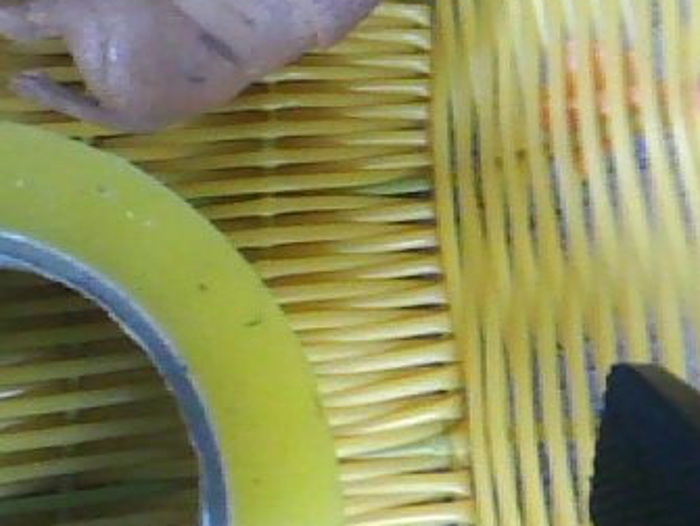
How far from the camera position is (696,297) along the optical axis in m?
0.160

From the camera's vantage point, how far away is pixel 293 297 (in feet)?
0.628

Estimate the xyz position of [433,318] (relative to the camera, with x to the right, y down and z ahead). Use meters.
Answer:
(0.016, 0.010, 0.196)

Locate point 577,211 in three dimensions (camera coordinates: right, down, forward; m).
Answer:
(0.038, -0.009, 0.176)

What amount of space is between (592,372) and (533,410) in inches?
0.55

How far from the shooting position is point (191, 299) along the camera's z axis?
14.3 centimetres

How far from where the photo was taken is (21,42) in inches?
7.35

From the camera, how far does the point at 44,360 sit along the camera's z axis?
183mm

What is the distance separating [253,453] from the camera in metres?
0.142

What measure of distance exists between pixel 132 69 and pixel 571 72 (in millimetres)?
76

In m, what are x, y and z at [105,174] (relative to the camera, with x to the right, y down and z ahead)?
(-0.034, -0.012, 0.142)

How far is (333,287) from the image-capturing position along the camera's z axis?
0.194 metres

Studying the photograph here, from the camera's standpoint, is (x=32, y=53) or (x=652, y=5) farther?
(x=32, y=53)

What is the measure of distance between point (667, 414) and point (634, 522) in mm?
12

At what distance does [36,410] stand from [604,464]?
0.346ft

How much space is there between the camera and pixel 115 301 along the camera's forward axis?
142 mm

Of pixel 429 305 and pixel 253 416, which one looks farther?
pixel 429 305

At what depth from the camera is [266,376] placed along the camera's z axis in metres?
0.144

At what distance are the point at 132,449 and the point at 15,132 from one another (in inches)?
2.71

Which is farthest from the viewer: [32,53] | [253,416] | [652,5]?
[32,53]

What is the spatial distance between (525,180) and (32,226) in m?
0.088

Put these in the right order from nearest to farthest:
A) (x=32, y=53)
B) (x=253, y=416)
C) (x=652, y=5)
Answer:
(x=253, y=416) → (x=652, y=5) → (x=32, y=53)

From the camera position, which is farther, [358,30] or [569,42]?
[358,30]
